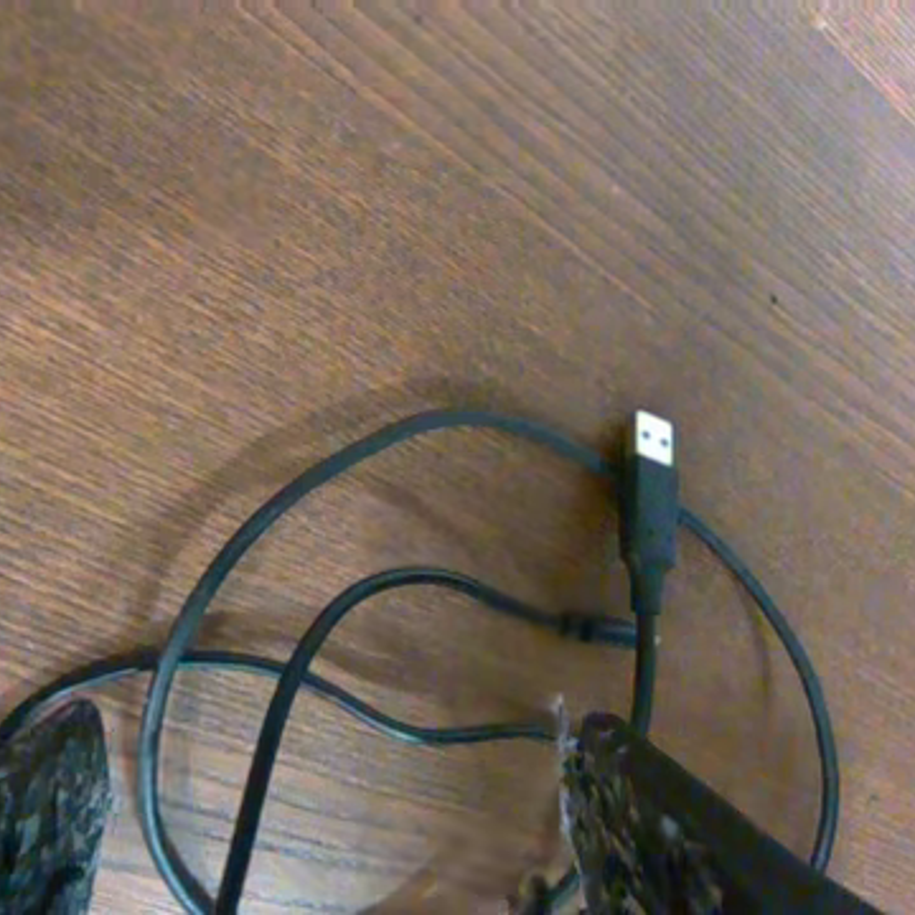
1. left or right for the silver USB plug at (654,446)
Right.
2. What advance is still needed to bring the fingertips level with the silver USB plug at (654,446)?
Approx. 11.6 cm.
